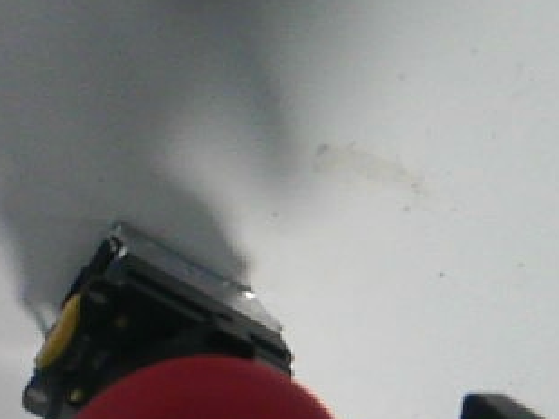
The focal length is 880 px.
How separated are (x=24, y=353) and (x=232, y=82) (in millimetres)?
70

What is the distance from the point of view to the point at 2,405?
0.18 meters

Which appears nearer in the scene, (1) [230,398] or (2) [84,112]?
(1) [230,398]

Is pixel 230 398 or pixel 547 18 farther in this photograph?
pixel 547 18

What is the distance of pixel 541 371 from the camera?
20.4cm

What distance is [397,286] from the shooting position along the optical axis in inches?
7.61

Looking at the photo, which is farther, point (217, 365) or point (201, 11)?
point (201, 11)

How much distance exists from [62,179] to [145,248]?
0.02m

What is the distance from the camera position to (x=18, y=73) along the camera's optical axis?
0.17m

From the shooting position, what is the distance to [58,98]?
171mm

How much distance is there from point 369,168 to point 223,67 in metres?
0.04

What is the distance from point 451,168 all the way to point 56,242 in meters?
0.08

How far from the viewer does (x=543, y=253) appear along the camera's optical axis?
0.650 ft

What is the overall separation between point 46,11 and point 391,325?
0.10m

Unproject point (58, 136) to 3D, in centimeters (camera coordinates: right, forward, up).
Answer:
(-4.4, 17.2, 1.5)

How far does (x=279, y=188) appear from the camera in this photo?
18.4 centimetres

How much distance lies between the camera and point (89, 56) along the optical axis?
0.17m

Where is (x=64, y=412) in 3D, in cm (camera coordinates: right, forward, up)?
(-3.5, 14.0, -3.3)

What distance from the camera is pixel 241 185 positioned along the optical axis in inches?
7.17

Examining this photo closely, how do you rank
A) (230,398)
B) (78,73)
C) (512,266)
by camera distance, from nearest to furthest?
1. (230,398)
2. (78,73)
3. (512,266)

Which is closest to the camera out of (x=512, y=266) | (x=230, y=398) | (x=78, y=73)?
(x=230, y=398)

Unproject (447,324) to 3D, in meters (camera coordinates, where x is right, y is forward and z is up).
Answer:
(0.036, 0.197, -0.025)

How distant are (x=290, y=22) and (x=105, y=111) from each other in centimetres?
4.1
